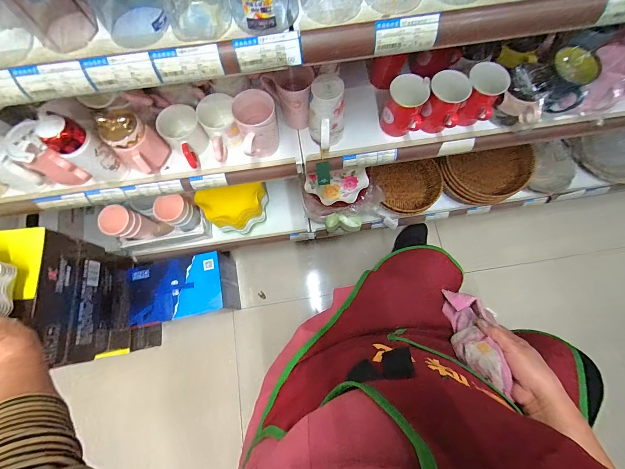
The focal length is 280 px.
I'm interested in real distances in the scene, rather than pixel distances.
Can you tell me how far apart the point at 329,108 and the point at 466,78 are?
282 mm

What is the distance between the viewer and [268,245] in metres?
1.039

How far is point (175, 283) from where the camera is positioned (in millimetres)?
835

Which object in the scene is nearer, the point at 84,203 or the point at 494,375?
the point at 494,375

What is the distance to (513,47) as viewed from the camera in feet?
1.985

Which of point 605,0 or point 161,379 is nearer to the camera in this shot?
point 605,0

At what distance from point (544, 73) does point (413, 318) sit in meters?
0.560

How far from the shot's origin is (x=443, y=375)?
32.4cm

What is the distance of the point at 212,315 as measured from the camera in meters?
1.007

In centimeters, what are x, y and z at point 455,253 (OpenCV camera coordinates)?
(78.3, 10.2, 154.0)

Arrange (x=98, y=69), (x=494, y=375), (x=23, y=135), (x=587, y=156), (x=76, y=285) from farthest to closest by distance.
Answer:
(x=587, y=156), (x=76, y=285), (x=23, y=135), (x=494, y=375), (x=98, y=69)

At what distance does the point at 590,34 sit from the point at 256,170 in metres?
0.730

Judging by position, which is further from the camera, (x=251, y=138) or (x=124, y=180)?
(x=124, y=180)

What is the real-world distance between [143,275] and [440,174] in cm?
94.8

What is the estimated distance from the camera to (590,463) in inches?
8.25

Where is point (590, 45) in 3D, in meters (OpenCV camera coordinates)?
(0.553, -0.377, 0.562)

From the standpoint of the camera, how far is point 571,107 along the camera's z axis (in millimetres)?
584

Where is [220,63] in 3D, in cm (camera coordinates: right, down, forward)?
(-11.3, -21.2, 34.9)

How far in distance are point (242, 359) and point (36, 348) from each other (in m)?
0.647

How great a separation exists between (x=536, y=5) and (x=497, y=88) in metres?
0.188

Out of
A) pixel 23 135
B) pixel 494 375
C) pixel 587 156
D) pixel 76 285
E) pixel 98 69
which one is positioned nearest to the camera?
pixel 98 69

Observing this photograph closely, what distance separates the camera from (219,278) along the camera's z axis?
83.8 centimetres

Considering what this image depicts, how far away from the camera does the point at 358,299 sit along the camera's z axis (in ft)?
1.575
